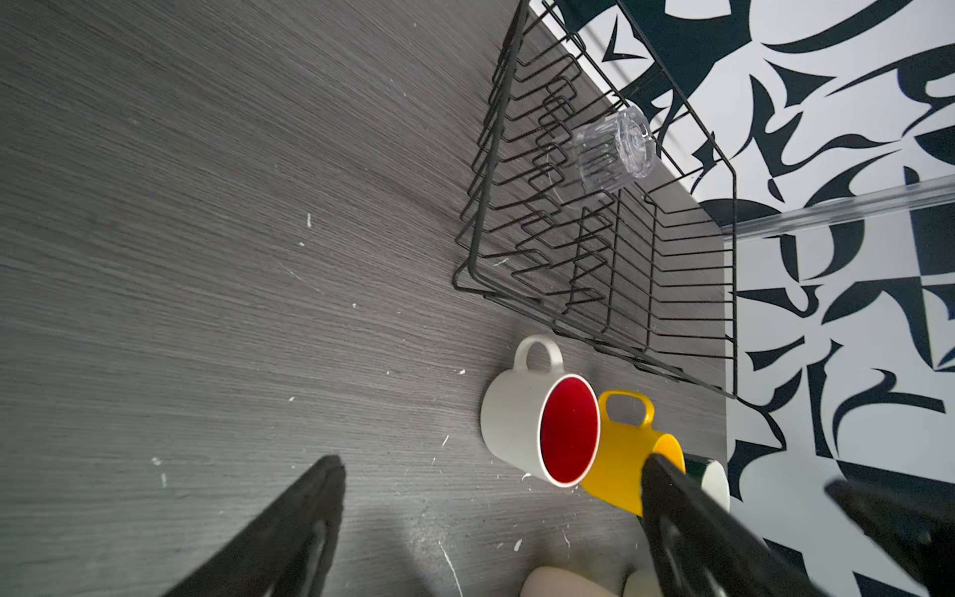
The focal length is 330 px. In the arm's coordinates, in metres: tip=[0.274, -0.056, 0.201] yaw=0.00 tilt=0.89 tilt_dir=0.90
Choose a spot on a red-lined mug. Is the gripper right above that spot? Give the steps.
Red-lined mug: pixel (538, 407)
Spot straight below the gripper: (325, 404)
Gap right in the picture ≈ 0.140 m
Gap up in the picture ≈ -0.007 m
Picture right, in the arm's axes = (cos(yaw), sin(yaw)) = (cos(0.00), sin(0.00)) = (1.000, 0.000)
Picture up, in the arm's axes = (-sin(yaw), cos(yaw)) = (0.000, 1.000)
Move = gap right × picture right + gap up × picture up = 0.140 × (1.000, 0.000) + (-0.007) × (0.000, 1.000) = (0.140, -0.007) m
Goal = tip + move = (0.274, -0.056) + (0.140, -0.007) = (0.414, -0.063) m
Length of the move = √(0.140² + (-0.007)²) = 0.140 m
Lined up (within 0.02 m)? 0.140 ≥ 0.02, so no
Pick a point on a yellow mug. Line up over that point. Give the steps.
Yellow mug: pixel (628, 442)
Spot straight below the gripper: (325, 404)
Gap right in the picture ≈ 0.285 m
Gap up in the picture ≈ -0.054 m
Picture right, in the arm's axes = (cos(yaw), sin(yaw)) = (cos(0.00), sin(0.00)) = (1.000, 0.000)
Picture up, in the arm's axes = (-sin(yaw), cos(yaw)) = (0.000, 1.000)
Move = gap right × picture right + gap up × picture up = 0.285 × (1.000, 0.000) + (-0.054) × (0.000, 1.000) = (0.285, -0.054) m
Goal = tip + move = (0.274, -0.056) + (0.285, -0.054) = (0.559, -0.110) m
Length of the move = √(0.285² + (-0.054)²) = 0.290 m
Lined up before the move (within 0.02 m)? 0.290 ≥ 0.02, so no
